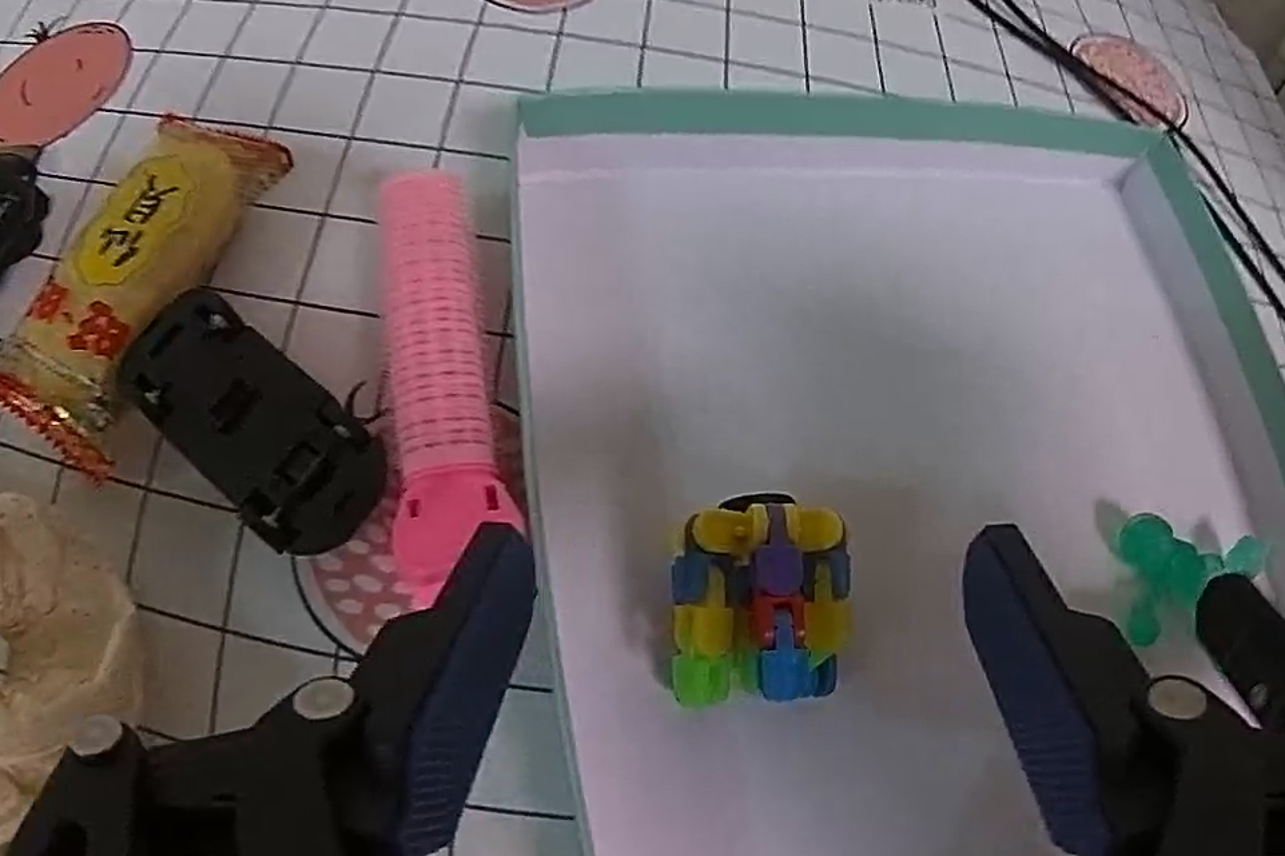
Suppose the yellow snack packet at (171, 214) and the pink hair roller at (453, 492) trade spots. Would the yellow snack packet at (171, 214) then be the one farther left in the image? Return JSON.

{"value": "no"}

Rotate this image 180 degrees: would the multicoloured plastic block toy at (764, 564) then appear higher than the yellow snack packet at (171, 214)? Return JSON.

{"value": "yes"}

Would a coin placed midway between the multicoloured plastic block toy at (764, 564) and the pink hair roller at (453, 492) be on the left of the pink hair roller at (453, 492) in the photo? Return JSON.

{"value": "no"}

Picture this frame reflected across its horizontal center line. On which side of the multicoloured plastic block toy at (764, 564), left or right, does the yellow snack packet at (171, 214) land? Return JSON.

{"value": "left"}

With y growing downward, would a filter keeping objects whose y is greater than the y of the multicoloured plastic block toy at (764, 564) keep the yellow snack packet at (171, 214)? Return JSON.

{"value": "no"}

